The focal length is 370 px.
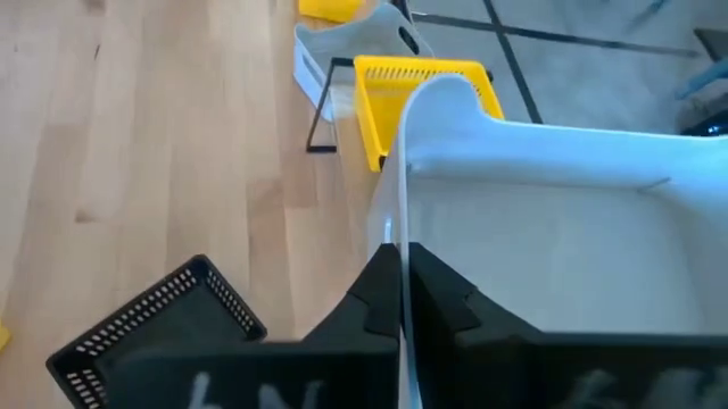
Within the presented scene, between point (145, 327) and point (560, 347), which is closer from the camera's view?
point (560, 347)

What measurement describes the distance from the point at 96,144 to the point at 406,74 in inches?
15.32

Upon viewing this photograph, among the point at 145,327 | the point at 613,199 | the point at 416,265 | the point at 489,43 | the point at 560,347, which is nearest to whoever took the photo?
the point at 560,347

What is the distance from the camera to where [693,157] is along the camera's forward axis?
195 mm

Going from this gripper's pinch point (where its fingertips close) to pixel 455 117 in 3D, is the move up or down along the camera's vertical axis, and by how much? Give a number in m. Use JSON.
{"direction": "up", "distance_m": 0.057}

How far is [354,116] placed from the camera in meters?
0.397

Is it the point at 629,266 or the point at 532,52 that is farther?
the point at 532,52

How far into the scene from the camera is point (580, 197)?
20.5cm

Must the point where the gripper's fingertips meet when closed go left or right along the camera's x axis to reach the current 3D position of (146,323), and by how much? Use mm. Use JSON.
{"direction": "left", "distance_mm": 238}

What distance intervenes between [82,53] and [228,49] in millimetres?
192

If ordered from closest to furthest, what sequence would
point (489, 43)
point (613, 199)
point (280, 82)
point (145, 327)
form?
point (613, 199)
point (145, 327)
point (280, 82)
point (489, 43)

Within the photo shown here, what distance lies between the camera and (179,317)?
402 millimetres

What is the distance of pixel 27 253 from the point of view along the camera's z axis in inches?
15.31

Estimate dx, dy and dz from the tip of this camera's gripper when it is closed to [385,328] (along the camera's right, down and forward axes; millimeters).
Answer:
(-7, 2, -48)

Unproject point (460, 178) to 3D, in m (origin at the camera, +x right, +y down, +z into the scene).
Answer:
(0.052, -0.013, 0.193)

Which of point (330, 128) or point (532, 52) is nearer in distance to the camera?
point (330, 128)

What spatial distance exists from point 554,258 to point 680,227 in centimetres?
9.0

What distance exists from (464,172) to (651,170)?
0.108 metres

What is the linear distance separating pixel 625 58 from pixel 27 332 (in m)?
2.933

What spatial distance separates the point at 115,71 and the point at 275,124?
0.225m

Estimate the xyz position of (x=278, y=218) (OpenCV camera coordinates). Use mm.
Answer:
(-111, 19, 496)

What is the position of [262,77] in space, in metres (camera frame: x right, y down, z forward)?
(-0.155, -0.199, 0.576)

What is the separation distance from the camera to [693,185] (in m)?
0.206

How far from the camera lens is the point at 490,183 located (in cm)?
19.7

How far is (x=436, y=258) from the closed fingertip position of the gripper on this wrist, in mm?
18

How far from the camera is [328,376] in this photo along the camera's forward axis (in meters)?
0.034

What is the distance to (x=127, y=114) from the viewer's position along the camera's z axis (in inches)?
19.03
